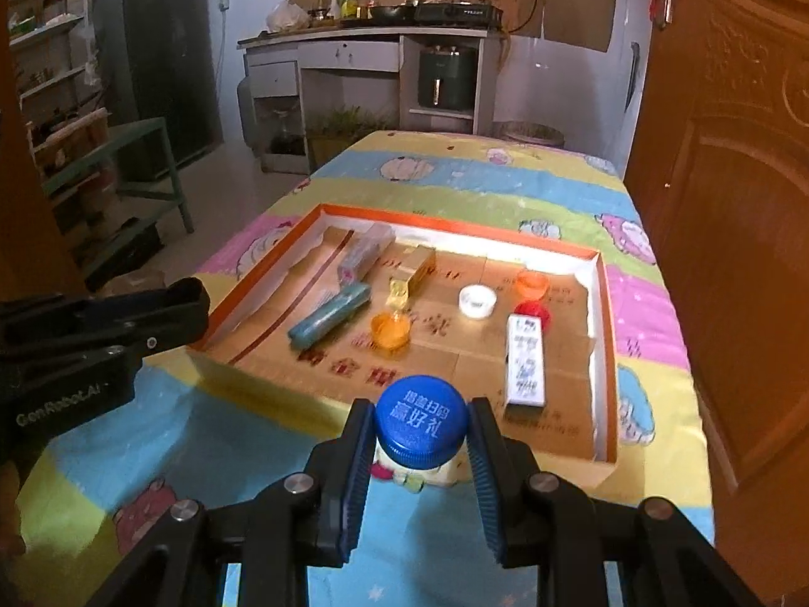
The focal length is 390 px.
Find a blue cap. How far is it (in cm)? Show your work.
Position in the image: (421, 416)
Edges: (421, 375), (421, 469)
Size in pixels = 469 - 375 = 94 px
Physical size ≈ 3.0 cm
Distance = focal length · physical size / size in pixels = 390 · 3.0 / 94 = 12.4 cm
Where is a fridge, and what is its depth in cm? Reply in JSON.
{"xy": [136, 85], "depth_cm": 156.3}
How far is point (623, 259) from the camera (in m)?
0.393
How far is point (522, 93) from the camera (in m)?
1.667
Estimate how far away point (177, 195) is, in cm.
131.7
